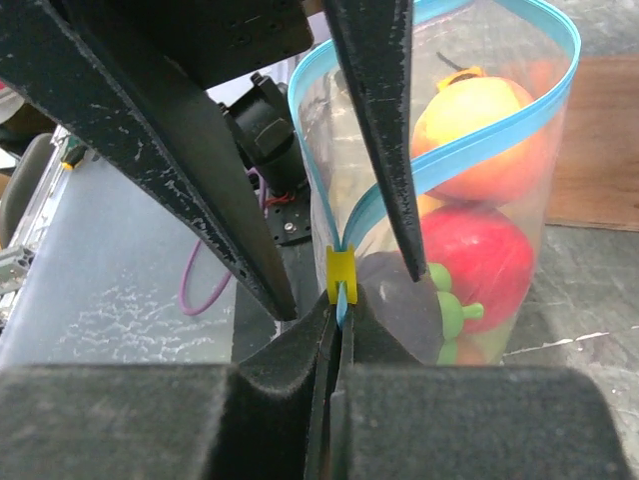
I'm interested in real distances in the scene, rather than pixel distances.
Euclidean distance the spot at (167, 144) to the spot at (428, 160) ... 0.08 meters
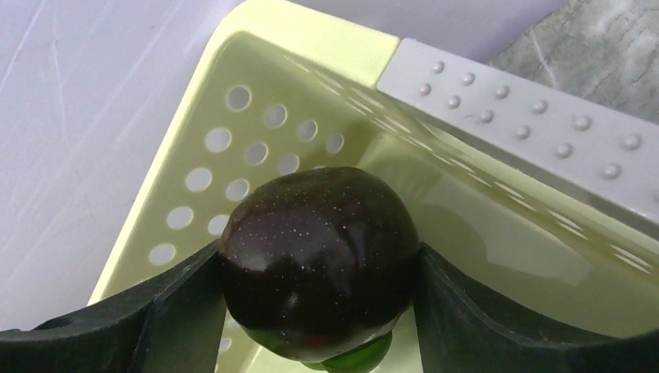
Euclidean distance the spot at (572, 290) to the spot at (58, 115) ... 0.16 meters
